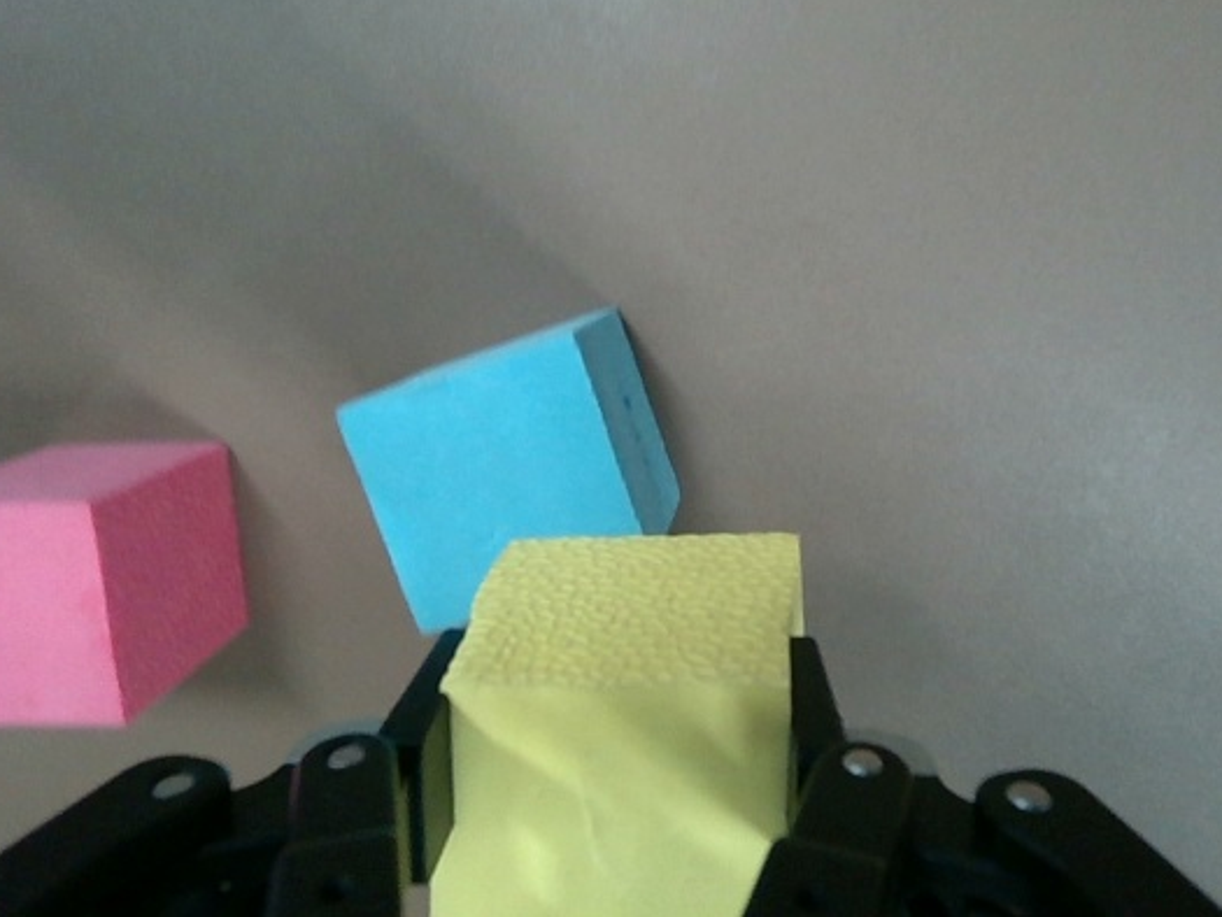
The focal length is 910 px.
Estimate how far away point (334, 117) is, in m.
0.258
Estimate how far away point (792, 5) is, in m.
0.241
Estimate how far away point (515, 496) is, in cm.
21.3
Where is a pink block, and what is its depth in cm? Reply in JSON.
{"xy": [84, 557], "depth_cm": 22.4}
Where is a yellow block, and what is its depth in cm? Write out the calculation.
Position in the image: (617, 683)
Edge pixels: (452, 726), (787, 726)
Apparent size = 787 - 452 = 335 px
Physical size ≈ 5.0 cm
Distance = focal length × physical size / apparent size = 910 × 5.0 / 335 = 13.6 cm
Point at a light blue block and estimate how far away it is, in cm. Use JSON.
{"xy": [529, 438], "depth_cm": 21.0}
